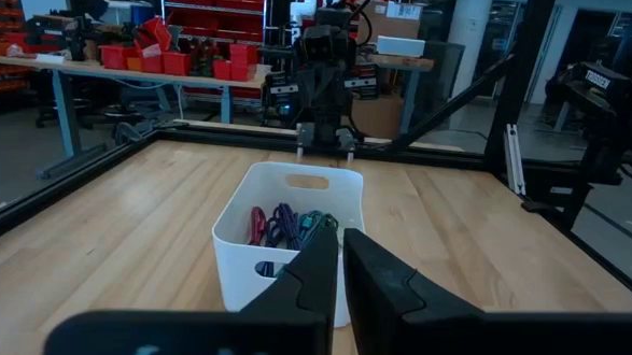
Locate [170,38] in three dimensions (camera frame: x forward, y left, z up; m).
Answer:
(2.386, 0.992, 0.950)

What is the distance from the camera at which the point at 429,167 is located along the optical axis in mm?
756

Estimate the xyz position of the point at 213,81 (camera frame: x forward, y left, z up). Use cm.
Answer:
(220.5, 64.5, 60.5)

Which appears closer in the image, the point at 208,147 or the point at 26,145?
the point at 208,147

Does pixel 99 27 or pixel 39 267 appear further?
pixel 99 27

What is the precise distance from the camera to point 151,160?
637 mm

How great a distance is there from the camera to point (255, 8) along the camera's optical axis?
4434mm

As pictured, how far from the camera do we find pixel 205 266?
14.42 inches

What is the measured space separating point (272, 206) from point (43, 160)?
3285 millimetres

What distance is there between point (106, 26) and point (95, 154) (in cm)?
109.6

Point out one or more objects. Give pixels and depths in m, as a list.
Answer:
- tray (246, 249): 0.268 m

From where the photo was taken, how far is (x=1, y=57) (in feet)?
7.667

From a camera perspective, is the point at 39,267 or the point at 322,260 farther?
the point at 39,267

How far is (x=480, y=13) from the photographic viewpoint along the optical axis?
4.116 meters

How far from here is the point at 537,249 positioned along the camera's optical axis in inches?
18.47

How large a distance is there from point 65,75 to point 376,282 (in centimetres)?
333.9

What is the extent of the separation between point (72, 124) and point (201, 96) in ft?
5.867

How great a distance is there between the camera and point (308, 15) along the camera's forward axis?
2237 millimetres
